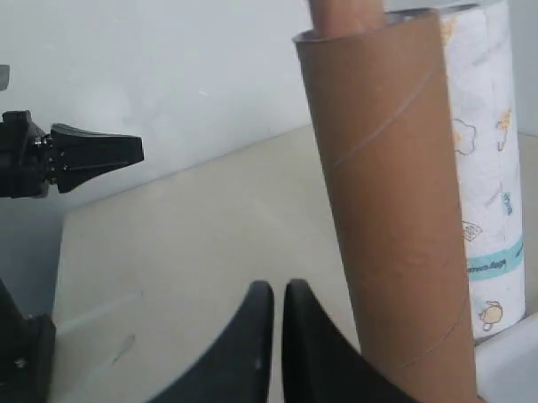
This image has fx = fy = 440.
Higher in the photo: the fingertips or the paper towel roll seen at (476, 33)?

In the photo, the paper towel roll seen at (476, 33) appears higher than the fingertips.

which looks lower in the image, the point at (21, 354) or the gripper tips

In the image, the point at (21, 354) appears lower than the gripper tips.

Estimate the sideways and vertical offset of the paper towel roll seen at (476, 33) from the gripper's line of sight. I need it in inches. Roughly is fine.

The gripper is lined up with the paper towel roll seen at (476, 33) once it moves 5 inches right and 3 inches up.

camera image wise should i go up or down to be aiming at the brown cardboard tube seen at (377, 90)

In the wrist camera frame, the gripper points at the brown cardboard tube seen at (377, 90) by going up.

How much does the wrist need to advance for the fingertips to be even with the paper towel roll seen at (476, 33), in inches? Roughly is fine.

Depth-wise, along the approach, the paper towel roll seen at (476, 33) lies in front of the fingers by 7 inches.

